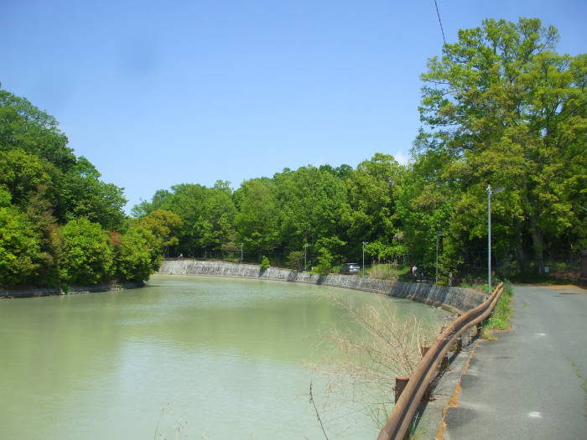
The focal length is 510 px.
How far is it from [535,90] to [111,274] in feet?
138

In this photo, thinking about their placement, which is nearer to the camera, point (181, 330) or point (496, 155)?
point (181, 330)

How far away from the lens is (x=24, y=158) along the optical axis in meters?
46.2

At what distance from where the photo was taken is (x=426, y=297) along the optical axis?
1464 inches

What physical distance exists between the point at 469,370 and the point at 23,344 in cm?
1778

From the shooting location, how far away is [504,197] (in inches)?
1309

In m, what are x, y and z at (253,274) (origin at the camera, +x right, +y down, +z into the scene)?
(-6.28, 8.59, 79.75)

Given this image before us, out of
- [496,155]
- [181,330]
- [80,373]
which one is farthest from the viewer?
[496,155]

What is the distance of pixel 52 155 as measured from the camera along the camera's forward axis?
54.8 metres

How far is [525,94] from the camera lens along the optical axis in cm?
3478

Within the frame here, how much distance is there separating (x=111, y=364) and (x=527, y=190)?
2991 cm

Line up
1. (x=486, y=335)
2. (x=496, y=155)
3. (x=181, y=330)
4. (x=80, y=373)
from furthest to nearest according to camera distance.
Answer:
(x=496, y=155) > (x=181, y=330) > (x=80, y=373) > (x=486, y=335)

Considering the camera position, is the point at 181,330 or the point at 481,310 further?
the point at 181,330

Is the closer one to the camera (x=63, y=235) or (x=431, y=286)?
(x=431, y=286)

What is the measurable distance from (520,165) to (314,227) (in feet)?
141

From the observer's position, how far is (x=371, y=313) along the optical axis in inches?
361

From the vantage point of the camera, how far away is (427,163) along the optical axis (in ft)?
126

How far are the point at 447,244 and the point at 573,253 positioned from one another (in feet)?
33.4

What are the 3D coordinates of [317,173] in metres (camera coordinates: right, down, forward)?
(3.75, -7.37, 79.44)

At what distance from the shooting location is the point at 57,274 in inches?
1754

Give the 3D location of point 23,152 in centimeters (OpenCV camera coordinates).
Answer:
(-2537, -637, 4747)

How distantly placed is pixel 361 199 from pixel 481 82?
3054 centimetres

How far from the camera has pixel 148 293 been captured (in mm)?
48812
